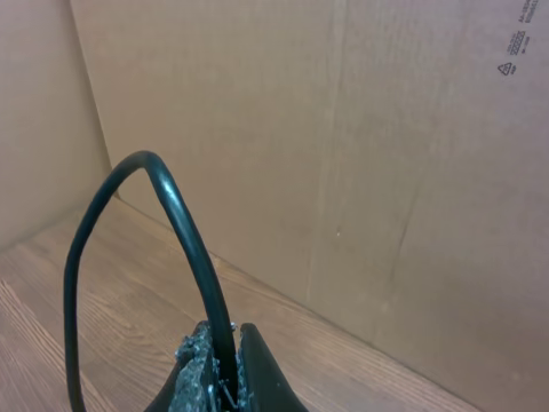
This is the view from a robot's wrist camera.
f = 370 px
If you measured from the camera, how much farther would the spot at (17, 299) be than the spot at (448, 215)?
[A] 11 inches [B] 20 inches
A
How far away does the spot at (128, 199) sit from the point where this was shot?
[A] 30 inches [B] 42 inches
B
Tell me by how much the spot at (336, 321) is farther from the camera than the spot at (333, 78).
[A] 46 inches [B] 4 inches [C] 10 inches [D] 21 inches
C
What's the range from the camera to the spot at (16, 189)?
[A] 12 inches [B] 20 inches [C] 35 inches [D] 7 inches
C
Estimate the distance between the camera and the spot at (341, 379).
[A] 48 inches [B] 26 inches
B
